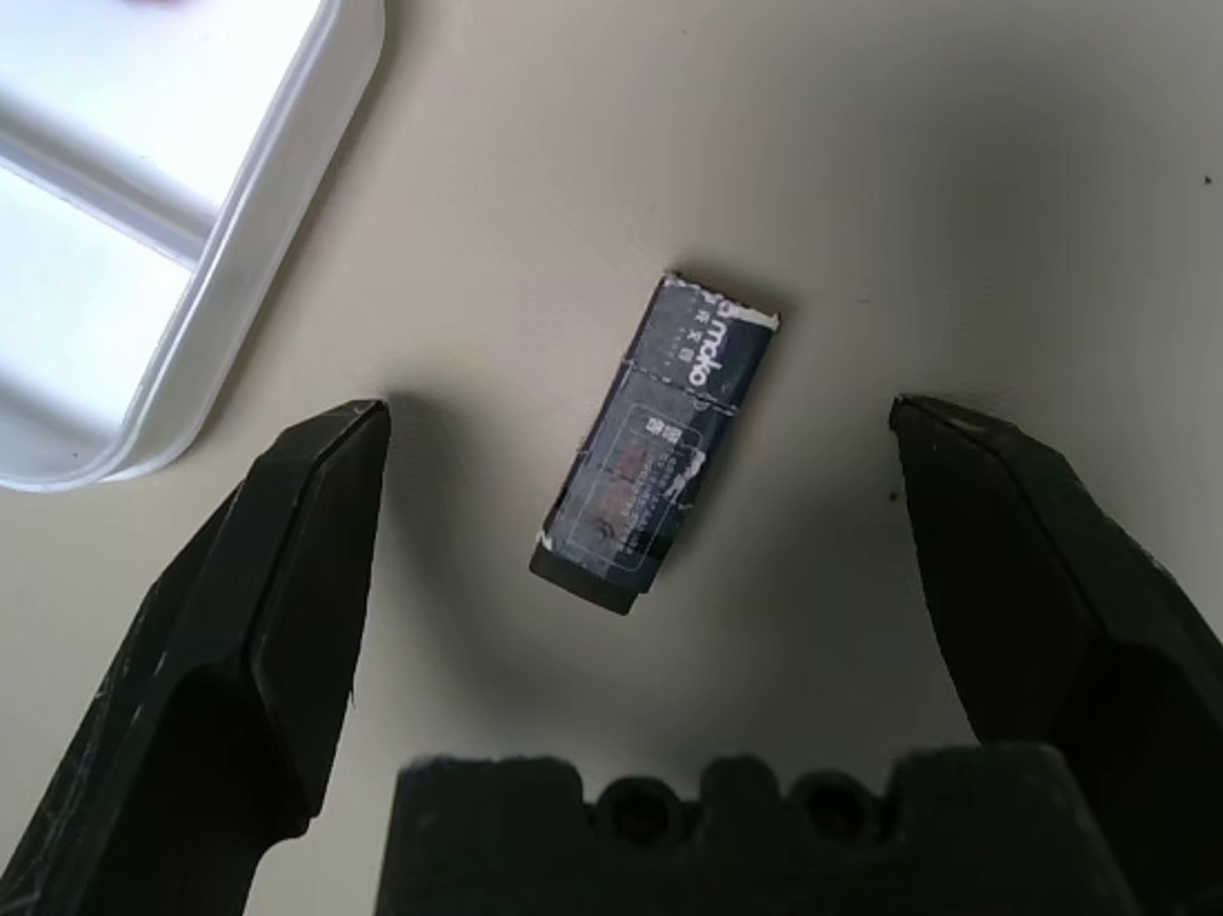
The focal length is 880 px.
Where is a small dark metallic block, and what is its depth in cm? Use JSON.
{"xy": [677, 403], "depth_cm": 11.0}
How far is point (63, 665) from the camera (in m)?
0.13
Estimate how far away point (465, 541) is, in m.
0.13
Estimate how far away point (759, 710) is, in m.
0.13
